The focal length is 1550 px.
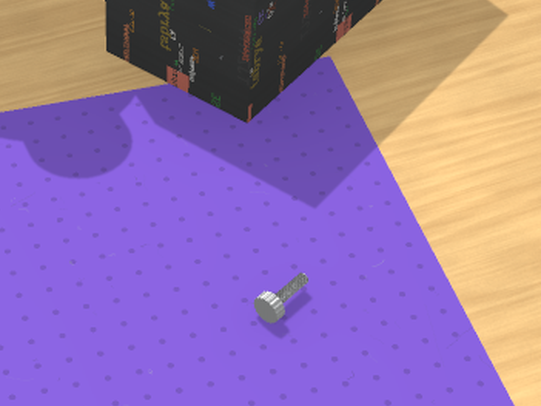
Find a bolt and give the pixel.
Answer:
(275, 303)

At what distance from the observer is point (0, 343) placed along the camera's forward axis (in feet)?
1.546

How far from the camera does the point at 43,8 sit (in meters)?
0.588

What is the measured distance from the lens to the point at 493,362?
0.479m

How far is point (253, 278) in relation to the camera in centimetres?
49.7

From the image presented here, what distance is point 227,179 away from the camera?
20.78 inches

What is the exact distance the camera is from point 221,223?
20.20 inches
